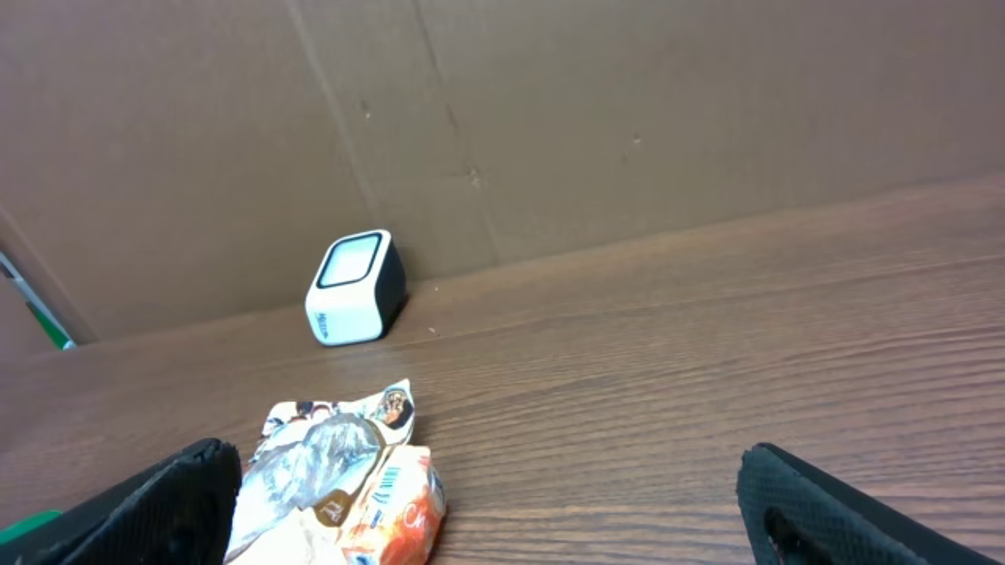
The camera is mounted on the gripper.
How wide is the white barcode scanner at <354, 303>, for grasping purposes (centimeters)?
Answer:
11.8 centimeters.
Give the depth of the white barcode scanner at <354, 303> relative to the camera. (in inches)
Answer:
21.9 inches.
